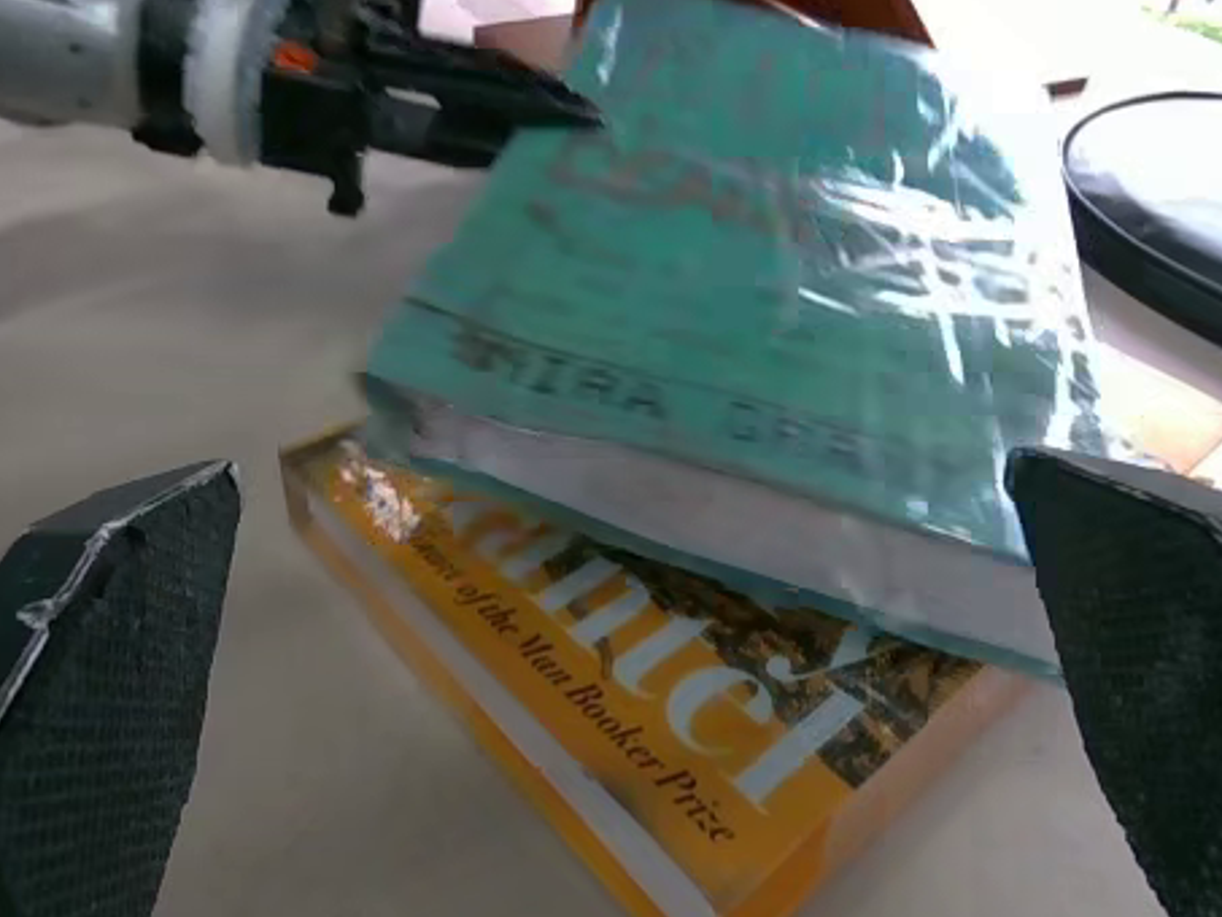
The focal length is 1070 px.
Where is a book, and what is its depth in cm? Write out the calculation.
Location: (751, 324)
Edge pixels: (472, 209), (1101, 403)
Span in pixels = √((1101 - 472)² + (403 - 209)²) = 658 px
Real span ≈ 14.5 cm
Distance from the camera = focal length × real span / span in pixels = 1070 × 14.5 / 658 = 23.6 cm
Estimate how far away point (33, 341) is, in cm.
35.2
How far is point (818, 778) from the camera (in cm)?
19.2
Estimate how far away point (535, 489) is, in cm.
21.1
